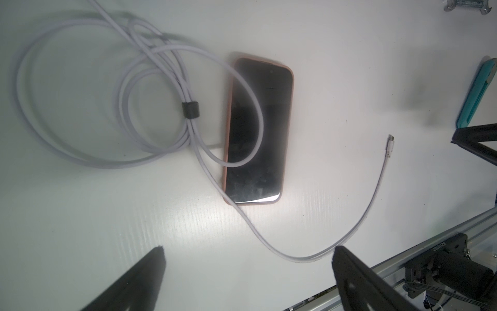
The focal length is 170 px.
The remaining forward travel before the fingers are even with the phone located at 252,183 is 10 cm.
